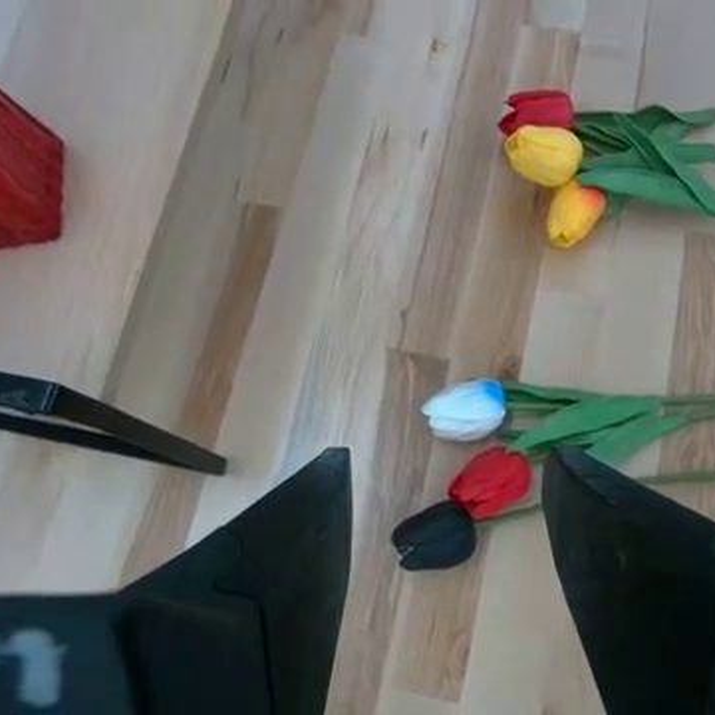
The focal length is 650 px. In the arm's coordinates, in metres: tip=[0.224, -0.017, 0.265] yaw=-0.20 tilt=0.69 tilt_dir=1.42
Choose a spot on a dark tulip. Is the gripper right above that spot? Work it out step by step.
Dark tulip: pixel (433, 537)
Where the gripper would land: (436, 555)
Offset right in the picture: about -0.001 m
Offset up in the picture: about 0.010 m
Picture right, in the arm's axes = (cos(yaw), sin(yaw)) = (cos(-0.20), sin(-0.20)) = (0.980, -0.199)
Picture up, in the arm's axes = (-sin(yaw), cos(yaw)) = (0.199, 0.980)
Move = offset right * picture right + offset up * picture up = -0.001 * (0.980, -0.199) + 0.010 * (0.199, 0.980) = (0.001, 0.010) m
Goal = tip + move = (0.224, -0.017) + (0.001, 0.010) = (0.225, -0.007) m
Distance to move = sqrt(0.001^2 + 0.010^2) = 0.010 m
Lined up (within 0.02 m)? 0.010 < 0.02, so yes
